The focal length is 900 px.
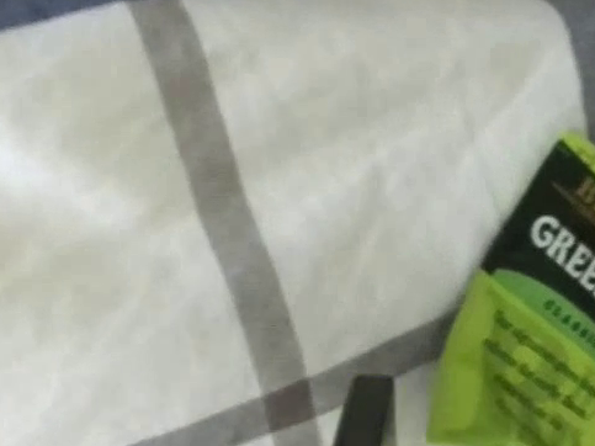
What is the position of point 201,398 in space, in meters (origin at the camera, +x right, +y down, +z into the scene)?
(-0.018, 0.033, 0.176)

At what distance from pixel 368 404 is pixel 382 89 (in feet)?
0.200

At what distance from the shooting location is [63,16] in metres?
0.150

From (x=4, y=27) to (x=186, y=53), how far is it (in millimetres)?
27

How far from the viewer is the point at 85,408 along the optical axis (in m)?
0.169

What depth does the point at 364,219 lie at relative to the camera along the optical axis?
0.175 metres

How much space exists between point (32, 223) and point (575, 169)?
10.7 centimetres

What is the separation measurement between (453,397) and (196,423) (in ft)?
0.174

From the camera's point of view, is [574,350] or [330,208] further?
[574,350]

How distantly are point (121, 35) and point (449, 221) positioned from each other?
0.071 m

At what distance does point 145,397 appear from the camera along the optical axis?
0.172m

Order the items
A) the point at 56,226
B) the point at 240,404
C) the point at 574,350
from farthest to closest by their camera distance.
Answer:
the point at 574,350 → the point at 240,404 → the point at 56,226

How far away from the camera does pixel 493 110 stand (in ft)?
0.588

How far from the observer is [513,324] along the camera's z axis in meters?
0.193

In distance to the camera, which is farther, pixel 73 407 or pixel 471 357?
pixel 471 357

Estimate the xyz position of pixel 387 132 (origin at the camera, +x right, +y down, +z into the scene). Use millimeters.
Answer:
(17, -17, 172)

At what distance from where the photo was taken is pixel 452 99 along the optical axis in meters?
0.176

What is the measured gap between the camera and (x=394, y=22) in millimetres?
169

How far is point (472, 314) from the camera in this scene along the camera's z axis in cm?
18.8

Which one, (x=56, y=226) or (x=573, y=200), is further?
(x=573, y=200)

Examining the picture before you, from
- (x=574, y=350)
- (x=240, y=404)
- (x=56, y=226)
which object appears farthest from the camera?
(x=574, y=350)

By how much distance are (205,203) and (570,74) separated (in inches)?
3.16

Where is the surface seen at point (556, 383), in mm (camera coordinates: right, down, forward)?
(60, 37, 202)
